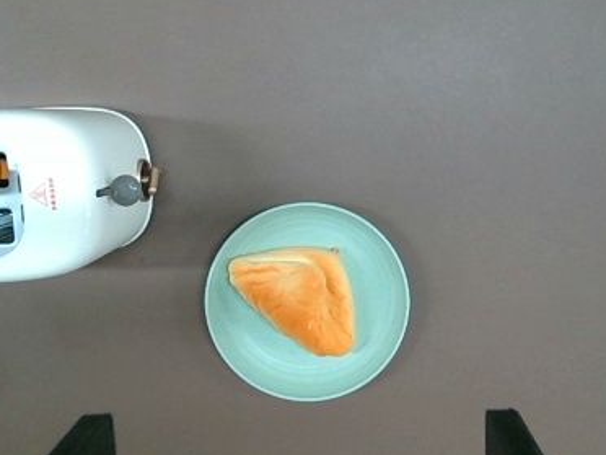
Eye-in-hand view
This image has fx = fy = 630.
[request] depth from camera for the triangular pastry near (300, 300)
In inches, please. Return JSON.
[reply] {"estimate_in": 23.4}
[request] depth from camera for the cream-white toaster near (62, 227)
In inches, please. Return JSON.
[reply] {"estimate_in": 18.8}
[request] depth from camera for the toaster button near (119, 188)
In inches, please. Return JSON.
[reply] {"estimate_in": 19.8}
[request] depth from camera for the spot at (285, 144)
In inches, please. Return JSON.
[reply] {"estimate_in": 24.4}
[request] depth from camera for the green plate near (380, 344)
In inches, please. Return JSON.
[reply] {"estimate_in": 24.9}
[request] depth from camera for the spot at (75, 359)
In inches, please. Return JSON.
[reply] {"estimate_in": 26.1}
